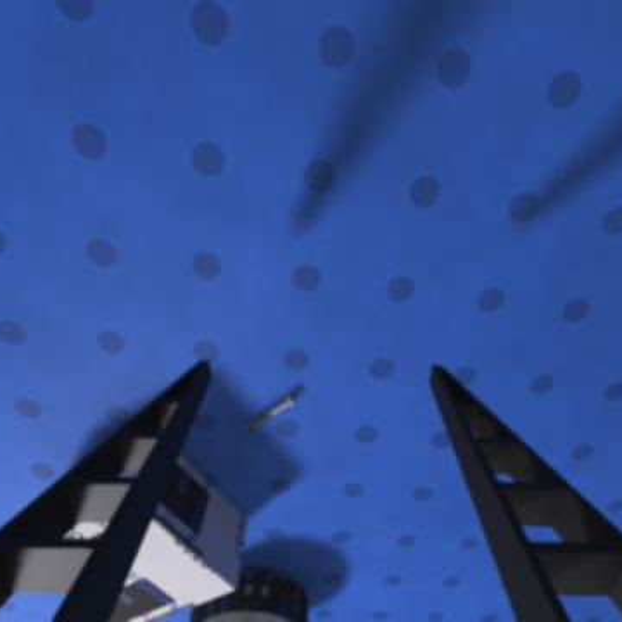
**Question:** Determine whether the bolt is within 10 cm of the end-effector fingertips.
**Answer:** Yes.

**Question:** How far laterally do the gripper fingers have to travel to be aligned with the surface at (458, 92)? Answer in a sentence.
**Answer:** The left/right gap between the gripper fingers and the surface at (458, 92) measures 5.6 cm right.

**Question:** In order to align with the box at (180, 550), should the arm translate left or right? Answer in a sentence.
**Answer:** With respect to the fingers, the box is located on the left.

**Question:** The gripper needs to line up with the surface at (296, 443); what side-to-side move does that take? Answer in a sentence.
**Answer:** Taken left-right from the claw, the surface at (296, 443) is located 1.6 cm left.

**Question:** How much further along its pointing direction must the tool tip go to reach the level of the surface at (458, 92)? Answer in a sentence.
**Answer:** The approach-axis offset between the TCP and the surface at (458, 92) is 4.5 cm.

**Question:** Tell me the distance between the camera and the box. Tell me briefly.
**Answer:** The box sits 19.9 cm from the camera.

